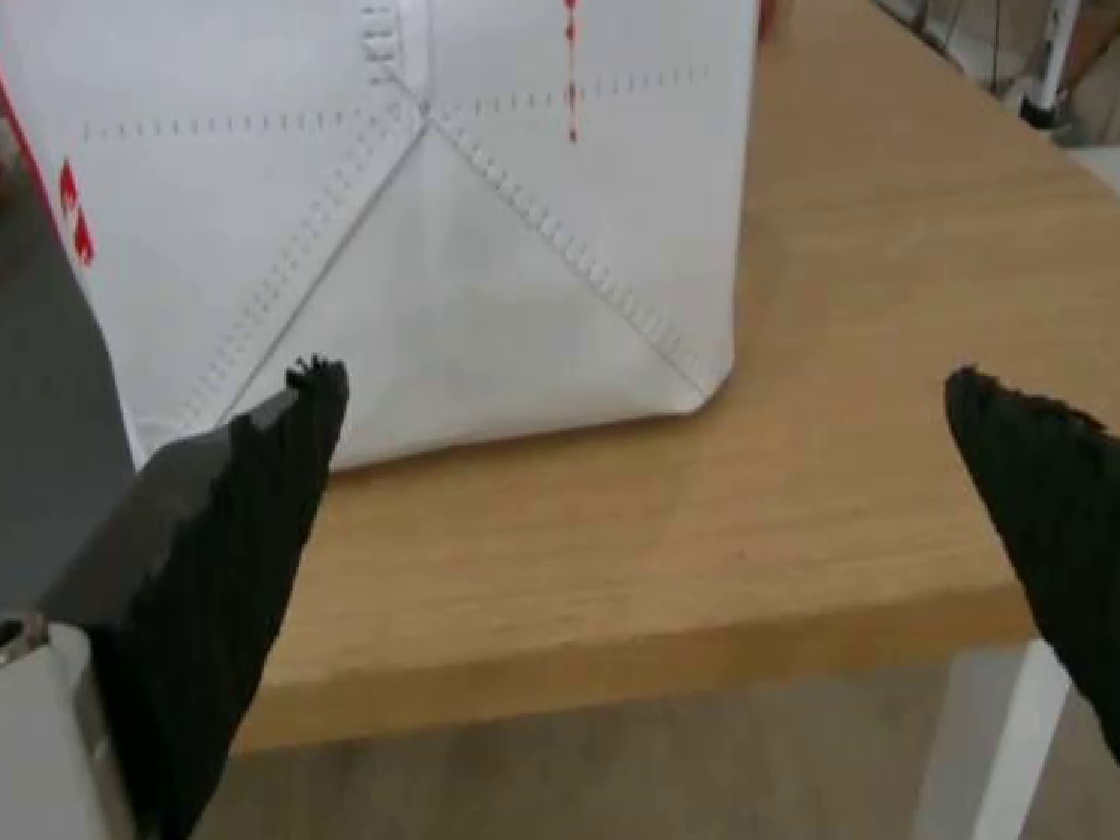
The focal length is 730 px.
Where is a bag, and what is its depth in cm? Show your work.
Position in the image: (394, 113)
Opposite edges: (32, 157), (743, 157)
Span in pixels = 743 - 32 = 711 px
Physical span ≈ 20.9 cm
Distance from the camera = focal length · physical span / span in pixels = 730 · 20.9 / 711 = 21.5 cm
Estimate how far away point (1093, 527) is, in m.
0.092
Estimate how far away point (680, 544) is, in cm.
23.7
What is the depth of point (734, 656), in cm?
22.0
